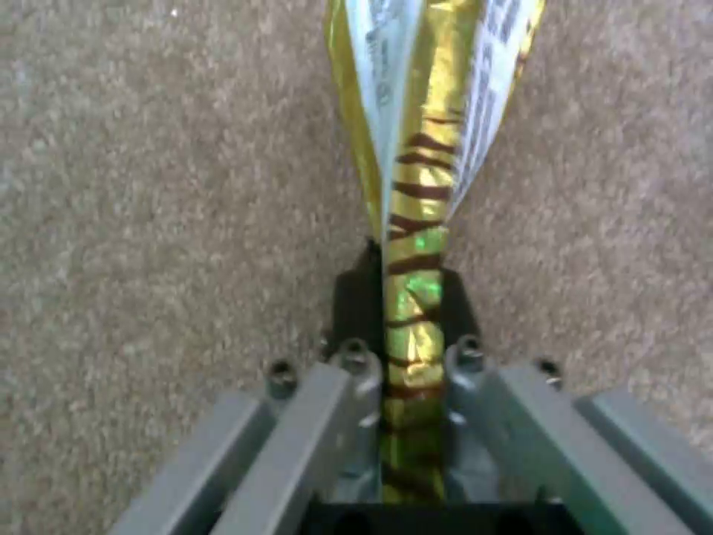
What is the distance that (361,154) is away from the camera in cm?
11.8

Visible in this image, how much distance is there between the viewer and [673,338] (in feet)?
0.484

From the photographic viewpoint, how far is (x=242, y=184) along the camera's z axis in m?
0.133

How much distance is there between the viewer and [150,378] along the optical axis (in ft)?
0.395

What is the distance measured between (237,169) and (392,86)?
0.063 meters

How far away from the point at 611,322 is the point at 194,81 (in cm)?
17.6

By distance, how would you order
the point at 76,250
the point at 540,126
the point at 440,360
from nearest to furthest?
the point at 440,360
the point at 76,250
the point at 540,126

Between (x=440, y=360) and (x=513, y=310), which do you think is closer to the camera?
(x=440, y=360)

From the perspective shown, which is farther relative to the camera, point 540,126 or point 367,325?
point 540,126

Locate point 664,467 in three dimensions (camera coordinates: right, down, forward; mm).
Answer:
(52, 26, 62)

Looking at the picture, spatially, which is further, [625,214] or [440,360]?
[625,214]

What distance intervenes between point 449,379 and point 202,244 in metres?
0.090

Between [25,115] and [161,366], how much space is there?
8.1 centimetres

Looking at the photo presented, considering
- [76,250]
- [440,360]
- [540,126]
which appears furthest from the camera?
[540,126]

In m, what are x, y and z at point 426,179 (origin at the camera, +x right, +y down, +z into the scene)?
(0.019, -0.018, 0.100)

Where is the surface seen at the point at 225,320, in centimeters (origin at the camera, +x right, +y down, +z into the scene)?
(-4.6, 1.4, 12.6)

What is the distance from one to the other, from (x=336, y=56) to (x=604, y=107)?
121 mm

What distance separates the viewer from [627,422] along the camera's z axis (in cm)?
7.0

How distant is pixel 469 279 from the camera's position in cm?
13.9

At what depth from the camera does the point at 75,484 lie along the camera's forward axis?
0.113 metres

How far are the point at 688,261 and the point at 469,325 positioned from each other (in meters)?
0.119

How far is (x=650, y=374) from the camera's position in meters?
0.144

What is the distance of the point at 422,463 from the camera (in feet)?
0.335
